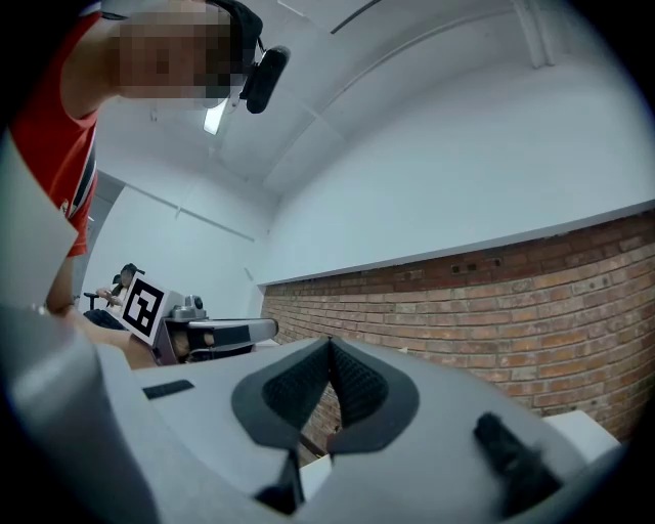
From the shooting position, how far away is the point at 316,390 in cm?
8.3

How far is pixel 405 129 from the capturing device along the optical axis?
3.147ft

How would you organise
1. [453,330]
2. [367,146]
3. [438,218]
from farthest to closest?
[367,146] → [438,218] → [453,330]

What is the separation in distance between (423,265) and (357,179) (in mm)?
888

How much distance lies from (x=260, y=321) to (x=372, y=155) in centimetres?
150.5

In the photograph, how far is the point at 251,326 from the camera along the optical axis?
6.03 inches

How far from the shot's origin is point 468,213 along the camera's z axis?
52.8cm

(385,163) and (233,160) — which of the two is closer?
(385,163)

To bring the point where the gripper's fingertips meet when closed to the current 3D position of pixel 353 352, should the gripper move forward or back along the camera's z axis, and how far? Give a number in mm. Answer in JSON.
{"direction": "back", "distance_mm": 22}

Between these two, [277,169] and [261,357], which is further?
[277,169]

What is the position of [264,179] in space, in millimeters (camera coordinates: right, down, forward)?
(-1188, -1506, 2487)

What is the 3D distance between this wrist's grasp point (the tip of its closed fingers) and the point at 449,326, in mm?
750

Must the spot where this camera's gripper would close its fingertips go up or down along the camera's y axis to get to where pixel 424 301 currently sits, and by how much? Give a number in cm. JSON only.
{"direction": "down", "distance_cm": 14.2}

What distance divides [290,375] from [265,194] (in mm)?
3191

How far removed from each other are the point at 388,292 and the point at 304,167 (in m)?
2.27

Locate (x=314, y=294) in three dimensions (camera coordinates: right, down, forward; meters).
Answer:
(-0.137, 0.284, 1.355)

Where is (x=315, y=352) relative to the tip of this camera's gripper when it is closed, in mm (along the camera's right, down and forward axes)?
(-2, 5, -16)

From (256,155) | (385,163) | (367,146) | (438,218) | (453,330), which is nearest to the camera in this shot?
(453,330)

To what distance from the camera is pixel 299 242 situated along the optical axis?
5.218ft

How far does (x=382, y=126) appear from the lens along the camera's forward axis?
1.21 metres

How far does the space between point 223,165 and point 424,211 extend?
10.357ft

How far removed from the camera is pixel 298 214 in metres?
1.89

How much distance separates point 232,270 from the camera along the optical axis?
210.0 centimetres

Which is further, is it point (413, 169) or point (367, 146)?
point (367, 146)

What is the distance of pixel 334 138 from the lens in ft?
5.59

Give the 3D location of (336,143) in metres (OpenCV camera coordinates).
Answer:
(0.082, -1.593, 1.774)

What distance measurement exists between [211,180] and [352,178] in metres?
2.36
